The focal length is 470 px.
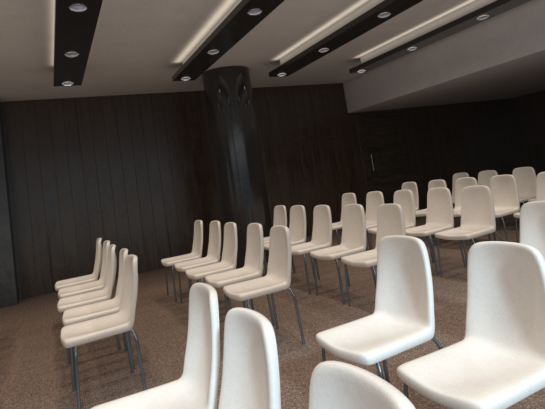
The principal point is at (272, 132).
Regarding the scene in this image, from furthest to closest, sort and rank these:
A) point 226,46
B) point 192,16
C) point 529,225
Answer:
1. point 226,46
2. point 192,16
3. point 529,225

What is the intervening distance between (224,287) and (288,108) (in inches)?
247

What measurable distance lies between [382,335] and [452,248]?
174 inches

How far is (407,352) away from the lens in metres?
3.18

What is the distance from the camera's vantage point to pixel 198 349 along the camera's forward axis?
6.83ft

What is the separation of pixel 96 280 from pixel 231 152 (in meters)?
2.80

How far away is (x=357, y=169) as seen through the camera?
10.3 meters

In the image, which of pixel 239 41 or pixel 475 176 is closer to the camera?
pixel 239 41

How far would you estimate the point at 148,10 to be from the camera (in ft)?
15.5

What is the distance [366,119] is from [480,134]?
3.60 metres

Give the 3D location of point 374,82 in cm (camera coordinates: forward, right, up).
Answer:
(953, 208, 102)

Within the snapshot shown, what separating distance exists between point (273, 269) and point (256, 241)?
1.85 feet

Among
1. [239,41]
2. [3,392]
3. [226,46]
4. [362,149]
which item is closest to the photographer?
[3,392]

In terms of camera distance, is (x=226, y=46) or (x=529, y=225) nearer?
(x=529, y=225)

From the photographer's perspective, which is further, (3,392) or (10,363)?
(10,363)

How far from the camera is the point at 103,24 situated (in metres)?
4.90

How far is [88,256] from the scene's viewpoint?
7770mm

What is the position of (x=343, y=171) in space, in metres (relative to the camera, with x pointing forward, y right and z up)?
(10.18, 1.55, -0.85)

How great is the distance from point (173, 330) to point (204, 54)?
124 inches

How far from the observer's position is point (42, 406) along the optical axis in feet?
10.5

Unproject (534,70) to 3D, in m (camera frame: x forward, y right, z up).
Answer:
(8.11, 4.55, 1.07)

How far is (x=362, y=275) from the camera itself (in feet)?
18.2

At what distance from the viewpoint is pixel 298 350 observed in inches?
139
